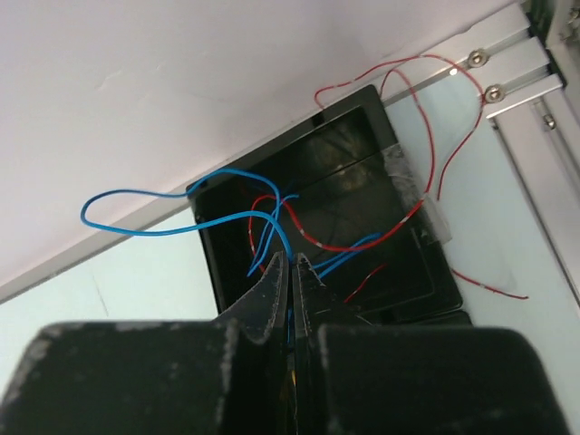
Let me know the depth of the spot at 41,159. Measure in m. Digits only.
0.265
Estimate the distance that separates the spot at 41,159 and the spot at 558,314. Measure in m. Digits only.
0.364
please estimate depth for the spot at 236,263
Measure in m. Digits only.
0.287
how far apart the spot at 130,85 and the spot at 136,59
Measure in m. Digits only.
0.023
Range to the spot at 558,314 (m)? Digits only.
0.203
